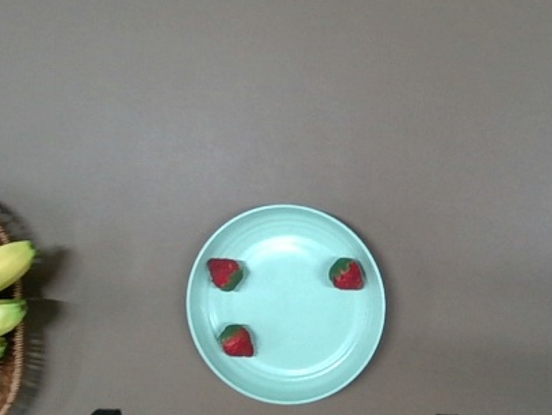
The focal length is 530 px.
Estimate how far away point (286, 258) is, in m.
0.540
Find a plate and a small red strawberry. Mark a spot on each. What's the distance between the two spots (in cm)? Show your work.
Plate: pixel (315, 331), depth ≈ 53.8 cm
Small red strawberry: pixel (236, 344), depth ≈ 52.6 cm
Gap in the image plane ≈ 8.0 cm
Depth gap = 53.8 - 52.6 = 1.2 cm
Distance = √(gap in the image plane² + depth gap²) = √(8.0² + 1.2²) = 8.1 cm
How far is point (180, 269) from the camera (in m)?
0.558
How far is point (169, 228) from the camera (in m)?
0.557
